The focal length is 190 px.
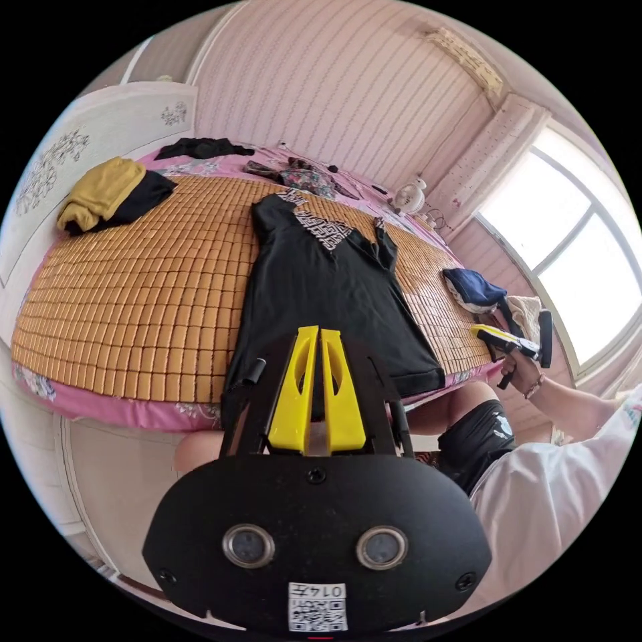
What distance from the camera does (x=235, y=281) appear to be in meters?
0.322

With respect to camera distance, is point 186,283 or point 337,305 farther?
point 337,305

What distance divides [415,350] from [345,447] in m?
0.408

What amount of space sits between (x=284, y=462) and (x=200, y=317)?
11.36 inches

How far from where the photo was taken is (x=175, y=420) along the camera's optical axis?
0.195m

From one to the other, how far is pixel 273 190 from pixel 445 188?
2.135m

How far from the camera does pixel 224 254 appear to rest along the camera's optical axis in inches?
13.55

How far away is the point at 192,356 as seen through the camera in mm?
230

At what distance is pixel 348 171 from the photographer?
55.25 inches

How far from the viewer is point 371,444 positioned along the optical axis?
6.0 cm

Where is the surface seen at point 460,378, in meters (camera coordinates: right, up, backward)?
(0.425, -0.158, -0.486)

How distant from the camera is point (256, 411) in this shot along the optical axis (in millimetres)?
69

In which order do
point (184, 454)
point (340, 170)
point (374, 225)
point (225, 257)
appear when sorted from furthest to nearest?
point (340, 170) > point (374, 225) > point (225, 257) > point (184, 454)

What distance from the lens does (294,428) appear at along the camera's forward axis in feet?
0.213

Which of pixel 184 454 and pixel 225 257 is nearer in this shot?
pixel 184 454

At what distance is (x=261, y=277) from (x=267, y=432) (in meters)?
0.317

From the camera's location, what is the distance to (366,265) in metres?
0.525

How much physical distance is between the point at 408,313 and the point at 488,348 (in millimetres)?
526

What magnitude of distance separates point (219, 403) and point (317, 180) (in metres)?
0.918

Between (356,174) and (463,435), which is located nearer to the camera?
(463,435)

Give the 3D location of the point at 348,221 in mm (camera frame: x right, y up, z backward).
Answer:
(93, 417, -667)

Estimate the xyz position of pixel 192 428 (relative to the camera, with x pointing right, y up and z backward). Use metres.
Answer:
(-0.188, -0.143, -0.206)

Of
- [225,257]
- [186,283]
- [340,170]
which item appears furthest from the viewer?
[340,170]
